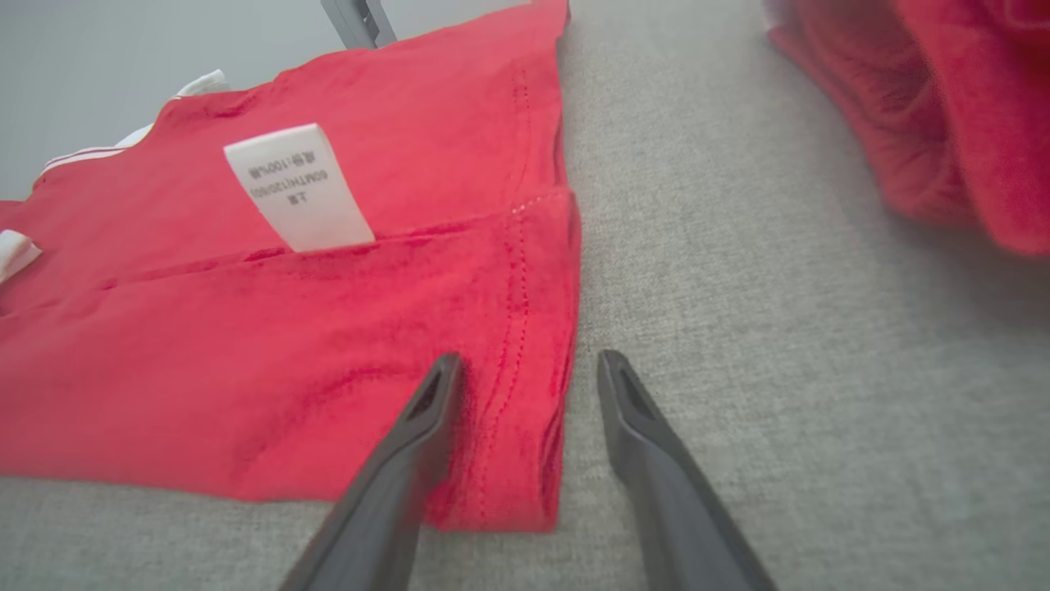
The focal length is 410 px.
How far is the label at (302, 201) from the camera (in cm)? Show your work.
Real size ≈ 3.1 cm
Opposite edges: (270, 133), (324, 248)
Size in pixels = √((324 − 270)² + (248 − 133)²) = 127 px
Depth = focal length × real size / size in pixels = 410 × 3.1 / 127 = 10.0 cm
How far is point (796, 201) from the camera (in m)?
0.102
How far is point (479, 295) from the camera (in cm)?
10.9
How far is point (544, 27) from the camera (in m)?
0.169
